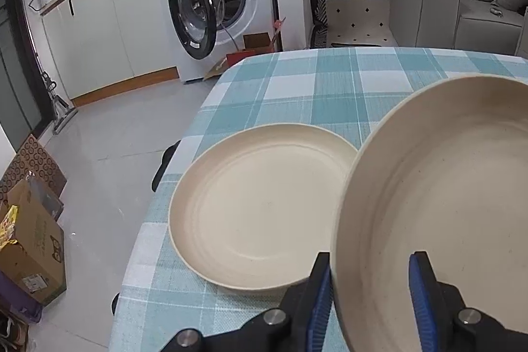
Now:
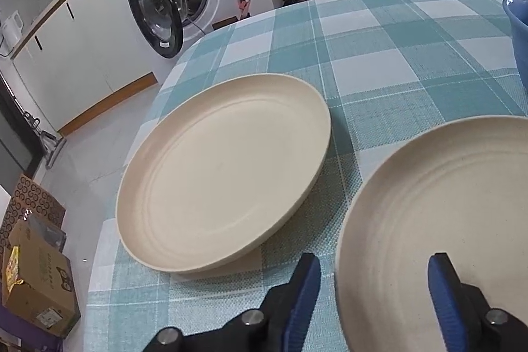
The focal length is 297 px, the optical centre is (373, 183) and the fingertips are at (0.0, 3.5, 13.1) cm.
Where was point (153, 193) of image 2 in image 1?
[203, 210]
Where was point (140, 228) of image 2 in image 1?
[191, 240]
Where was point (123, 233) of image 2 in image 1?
[176, 243]
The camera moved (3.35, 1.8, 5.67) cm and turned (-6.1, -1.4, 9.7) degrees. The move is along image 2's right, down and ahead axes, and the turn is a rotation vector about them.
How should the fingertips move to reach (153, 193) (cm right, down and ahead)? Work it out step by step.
In image 1: (203, 210)
Lens distortion: too large to triangulate
Depth by eye ≈ 20.3 cm
Right of the camera ≈ -18.8 cm
Down from the camera ≈ 0.8 cm
From the fingertips = (right, down, depth) - fingertips = (-18.8, 0.8, 20.3) - (0.0, 3.5, 13.1) = (-18.8, -2.7, 7.2) cm
Between the fingers? no
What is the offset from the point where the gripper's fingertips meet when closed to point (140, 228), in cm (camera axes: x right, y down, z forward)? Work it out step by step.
In image 1: (191, 240)
Lens distortion: too large to triangulate
Depth by eye ≈ 17.6 cm
Right of the camera ≈ -18.1 cm
Down from the camera ≈ 3.5 cm
From the fingertips = (right, down, depth) - fingertips = (-18.1, 3.5, 17.6) - (0.0, 3.5, 13.1) = (-18.1, 0.0, 4.5) cm
Between the fingers? no
